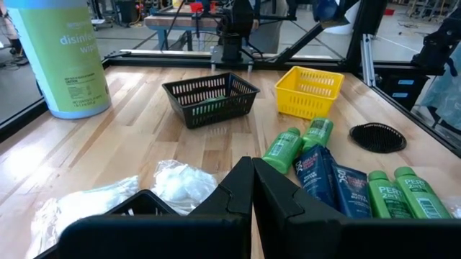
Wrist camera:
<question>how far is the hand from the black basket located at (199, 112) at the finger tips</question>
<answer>296 mm.</answer>
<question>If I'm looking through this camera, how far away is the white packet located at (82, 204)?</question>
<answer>244 mm.</answer>
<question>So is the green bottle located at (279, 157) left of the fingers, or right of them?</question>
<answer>Right.</answer>
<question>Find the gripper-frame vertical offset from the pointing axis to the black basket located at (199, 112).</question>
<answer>Down 49 mm.</answer>
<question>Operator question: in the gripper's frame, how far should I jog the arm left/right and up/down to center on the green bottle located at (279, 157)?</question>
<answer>Right 52 mm; down 84 mm.</answer>
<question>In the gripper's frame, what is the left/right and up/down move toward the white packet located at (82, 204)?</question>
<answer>Left 168 mm; down 101 mm.</answer>
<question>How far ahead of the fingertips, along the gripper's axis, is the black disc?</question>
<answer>274 mm.</answer>
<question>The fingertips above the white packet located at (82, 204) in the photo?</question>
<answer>Yes.</answer>
